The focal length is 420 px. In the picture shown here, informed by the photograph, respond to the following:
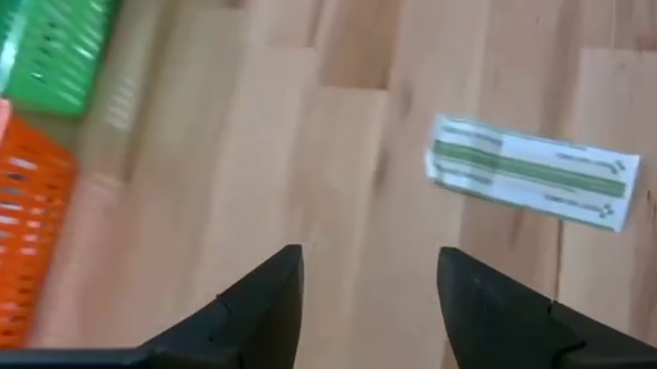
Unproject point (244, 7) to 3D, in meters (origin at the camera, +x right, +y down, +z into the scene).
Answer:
(-0.048, -0.103, 0.245)

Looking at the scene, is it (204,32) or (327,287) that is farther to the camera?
(204,32)

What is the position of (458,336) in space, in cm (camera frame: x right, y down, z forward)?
(2.9, 3.4, 9.0)

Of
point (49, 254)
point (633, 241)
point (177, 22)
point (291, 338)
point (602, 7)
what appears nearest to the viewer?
point (291, 338)

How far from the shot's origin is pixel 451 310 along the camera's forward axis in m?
0.094

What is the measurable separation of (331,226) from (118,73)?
0.535 ft

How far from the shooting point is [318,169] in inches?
8.26

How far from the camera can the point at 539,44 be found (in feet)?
0.654

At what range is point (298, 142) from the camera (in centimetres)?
21.6

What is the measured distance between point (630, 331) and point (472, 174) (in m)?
0.090

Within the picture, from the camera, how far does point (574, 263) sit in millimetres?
172

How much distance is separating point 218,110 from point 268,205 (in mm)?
63

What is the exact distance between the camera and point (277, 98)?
22.5cm

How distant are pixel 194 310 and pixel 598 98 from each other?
218 mm

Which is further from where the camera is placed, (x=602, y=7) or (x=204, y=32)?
(x=204, y=32)

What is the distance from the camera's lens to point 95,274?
22.5cm

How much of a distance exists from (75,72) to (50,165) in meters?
0.055

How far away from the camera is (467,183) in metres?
0.191

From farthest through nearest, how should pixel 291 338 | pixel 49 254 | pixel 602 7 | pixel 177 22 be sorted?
pixel 177 22 > pixel 49 254 > pixel 602 7 > pixel 291 338

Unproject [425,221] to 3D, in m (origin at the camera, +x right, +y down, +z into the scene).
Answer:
(0.045, 0.017, 0.191)

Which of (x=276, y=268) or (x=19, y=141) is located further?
(x=19, y=141)

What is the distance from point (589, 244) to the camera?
173 millimetres

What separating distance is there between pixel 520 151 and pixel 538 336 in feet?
0.471
